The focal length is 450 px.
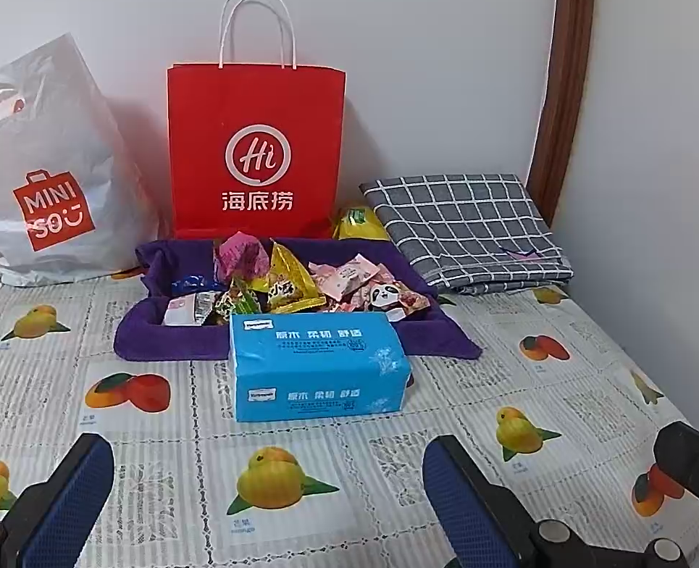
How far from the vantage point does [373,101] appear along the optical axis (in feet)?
2.24

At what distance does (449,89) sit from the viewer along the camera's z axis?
0.71m

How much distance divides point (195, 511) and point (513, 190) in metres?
0.76

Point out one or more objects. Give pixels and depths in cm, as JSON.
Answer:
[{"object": "red paper bag", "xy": [255, 151], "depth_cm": 54.8}, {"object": "blue tissue pack", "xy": [318, 366], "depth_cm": 36.5}, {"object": "purple cloth tray", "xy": [161, 335], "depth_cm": 40.7}, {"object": "white Miniso bag", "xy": [38, 180], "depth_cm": 42.6}, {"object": "table", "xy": [146, 513], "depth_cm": 26.7}, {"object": "folded grey checked cloth", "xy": [465, 230], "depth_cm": 71.6}]

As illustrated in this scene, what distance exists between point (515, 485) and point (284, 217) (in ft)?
1.46

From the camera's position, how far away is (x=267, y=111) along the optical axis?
527 millimetres

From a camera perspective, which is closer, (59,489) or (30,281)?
(59,489)

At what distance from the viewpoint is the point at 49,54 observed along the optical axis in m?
0.34

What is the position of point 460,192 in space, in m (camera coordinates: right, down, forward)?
(0.197, -0.160, 0.756)

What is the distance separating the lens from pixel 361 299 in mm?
527

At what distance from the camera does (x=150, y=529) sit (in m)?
0.26

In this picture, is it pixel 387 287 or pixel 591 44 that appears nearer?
pixel 387 287

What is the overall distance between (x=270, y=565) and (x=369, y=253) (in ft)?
1.50

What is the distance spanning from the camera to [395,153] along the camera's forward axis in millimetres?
744

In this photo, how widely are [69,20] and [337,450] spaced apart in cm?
64.0

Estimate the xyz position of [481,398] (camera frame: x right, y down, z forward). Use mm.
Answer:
(142, 116, 445)

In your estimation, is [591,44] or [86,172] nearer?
[86,172]

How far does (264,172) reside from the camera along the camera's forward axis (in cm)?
56.7
